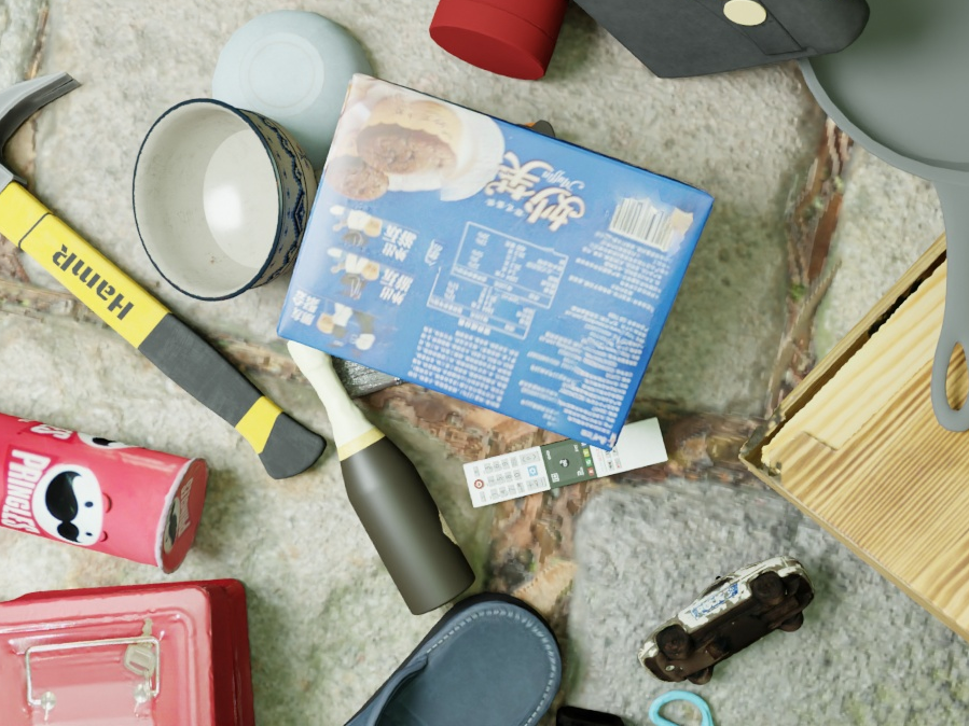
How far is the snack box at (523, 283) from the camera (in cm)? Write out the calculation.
Edge pixels: (313, 201), (664, 322)
Physical size: about 21.3 cm
Size in pixels = sqrt((664 - 313)^2 + (322 - 201)^2) = 371 px
Focal length: about 990 px
Distance from the camera = focal length * physical size / size in pixels = 990 * 21.3 / 371 = 56.8 cm
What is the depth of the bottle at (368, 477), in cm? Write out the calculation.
Edge pixels: (297, 342), (444, 606)
Physical size: about 18.5 cm
Size in pixels = sqrt((444 - 297)^2 + (606 - 342)^2) = 302 px
Distance from the camera = focal length * physical size / size in pixels = 990 * 18.5 / 302 = 60.6 cm
